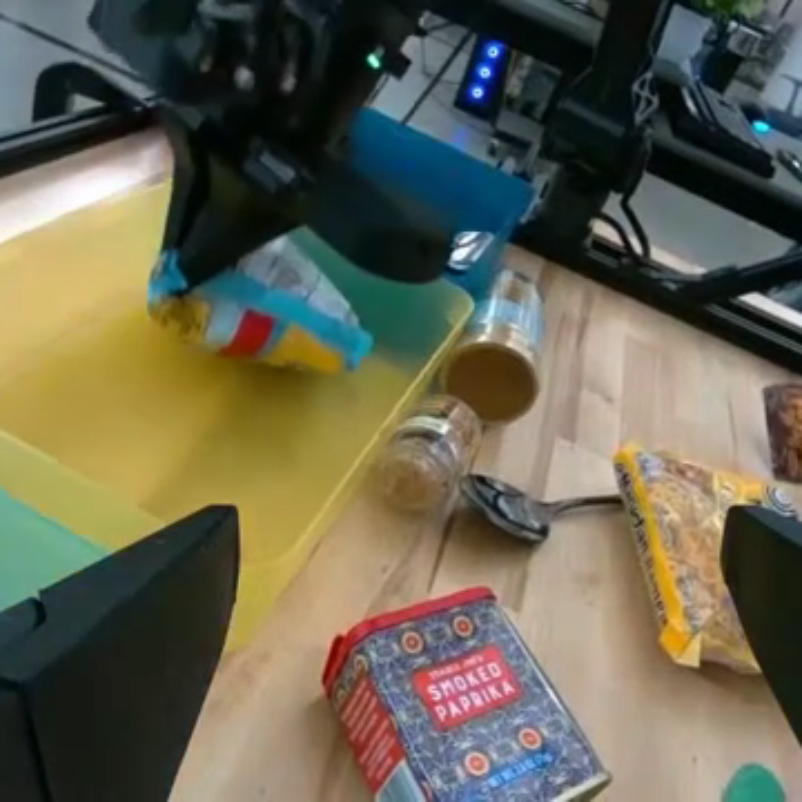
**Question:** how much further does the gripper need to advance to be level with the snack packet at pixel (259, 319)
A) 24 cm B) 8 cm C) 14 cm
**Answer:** A)

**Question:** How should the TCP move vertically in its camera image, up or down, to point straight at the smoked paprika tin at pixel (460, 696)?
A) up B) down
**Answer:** B)

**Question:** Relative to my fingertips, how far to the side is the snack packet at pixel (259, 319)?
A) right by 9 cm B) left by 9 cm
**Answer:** B)

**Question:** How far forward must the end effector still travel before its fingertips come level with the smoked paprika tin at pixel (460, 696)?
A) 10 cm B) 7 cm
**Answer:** A)

